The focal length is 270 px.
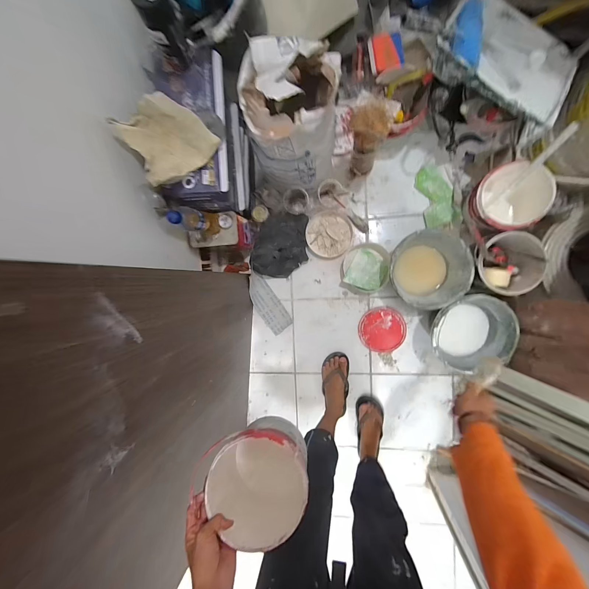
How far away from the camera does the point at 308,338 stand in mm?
1117

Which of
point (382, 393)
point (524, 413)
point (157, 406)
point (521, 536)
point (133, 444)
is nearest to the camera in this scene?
point (521, 536)

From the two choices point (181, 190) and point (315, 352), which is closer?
point (181, 190)

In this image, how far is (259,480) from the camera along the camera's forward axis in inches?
25.55

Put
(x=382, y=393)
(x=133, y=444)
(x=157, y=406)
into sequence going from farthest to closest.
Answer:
(x=382, y=393) > (x=157, y=406) > (x=133, y=444)

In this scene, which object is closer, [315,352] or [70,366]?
[70,366]

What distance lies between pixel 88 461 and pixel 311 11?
123.7 centimetres

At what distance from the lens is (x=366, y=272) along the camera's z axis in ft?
3.279

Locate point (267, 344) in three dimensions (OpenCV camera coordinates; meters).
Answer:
(-0.113, 0.207, 1.127)

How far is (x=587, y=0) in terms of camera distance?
72.7cm

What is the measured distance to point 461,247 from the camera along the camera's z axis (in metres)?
0.841

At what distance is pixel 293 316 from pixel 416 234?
1.778 feet

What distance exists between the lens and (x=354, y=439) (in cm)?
110.4

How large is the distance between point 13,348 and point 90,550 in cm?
33.9

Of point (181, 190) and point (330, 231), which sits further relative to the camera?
point (330, 231)

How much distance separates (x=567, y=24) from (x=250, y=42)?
93.8cm

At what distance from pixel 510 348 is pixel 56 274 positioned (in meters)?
1.121

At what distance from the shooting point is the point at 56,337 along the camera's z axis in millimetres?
330

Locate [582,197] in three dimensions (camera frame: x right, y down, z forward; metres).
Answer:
(0.942, -0.318, 0.881)

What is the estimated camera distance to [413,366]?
3.446 feet

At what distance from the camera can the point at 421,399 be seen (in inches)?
41.71

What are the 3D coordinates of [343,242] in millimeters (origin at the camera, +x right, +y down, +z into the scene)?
(189, -203, 1042)

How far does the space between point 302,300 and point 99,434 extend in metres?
0.797
